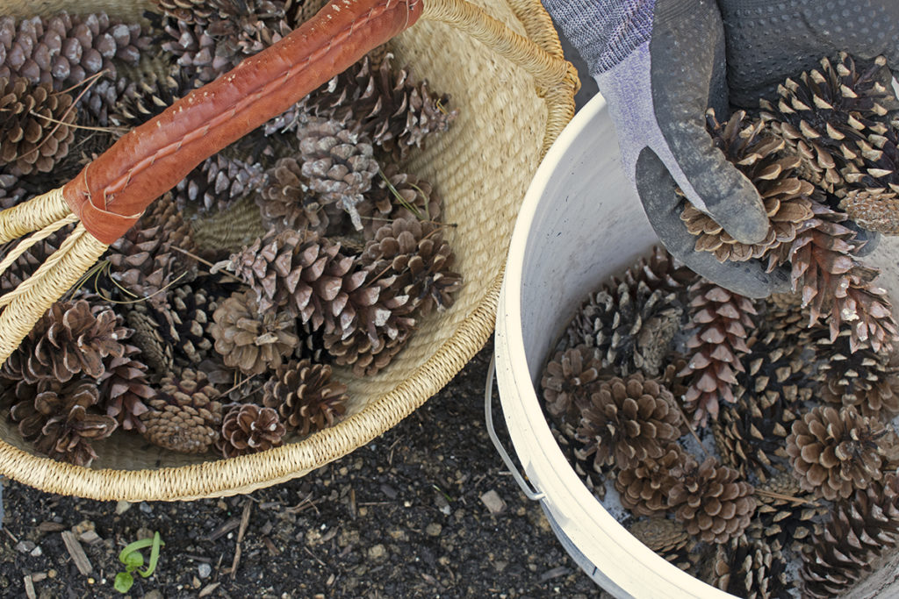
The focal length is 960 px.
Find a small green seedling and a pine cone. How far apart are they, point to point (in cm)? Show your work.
Small green seedling: pixel (137, 561), depth ≈ 53.1 cm
Pine cone: pixel (378, 105), depth ≈ 52.8 cm
Offset across the image ≈ 28.4 cm
Depth offset = 53.1 - 52.8 = 0.3 cm
Distance = √(offset across the image² + depth offset²) = √(28.4² + 0.3²) = 28.4 cm
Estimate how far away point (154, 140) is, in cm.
36.9
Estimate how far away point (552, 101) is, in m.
0.50
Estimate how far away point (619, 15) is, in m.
0.43
